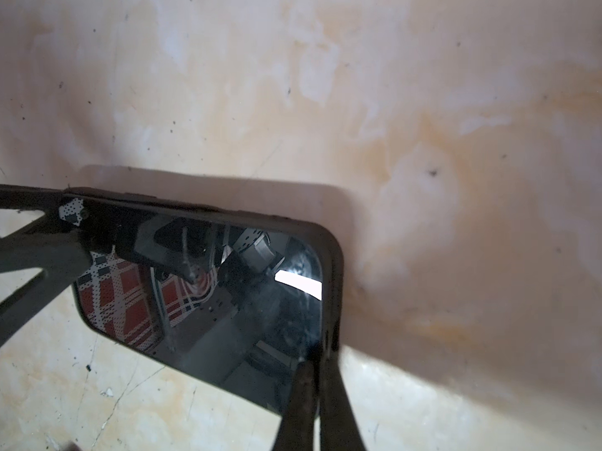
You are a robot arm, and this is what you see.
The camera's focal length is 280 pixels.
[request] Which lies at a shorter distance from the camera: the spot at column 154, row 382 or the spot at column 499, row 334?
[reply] The spot at column 499, row 334
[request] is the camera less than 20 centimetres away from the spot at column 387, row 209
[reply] Yep
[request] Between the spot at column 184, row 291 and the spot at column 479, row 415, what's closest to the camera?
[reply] The spot at column 479, row 415
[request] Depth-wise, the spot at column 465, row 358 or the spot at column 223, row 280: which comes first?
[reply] The spot at column 465, row 358
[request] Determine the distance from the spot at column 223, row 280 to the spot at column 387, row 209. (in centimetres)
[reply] 7 centimetres
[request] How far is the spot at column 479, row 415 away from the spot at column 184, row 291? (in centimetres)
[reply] 11 centimetres
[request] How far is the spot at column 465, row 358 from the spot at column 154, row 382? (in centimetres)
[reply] 16 centimetres
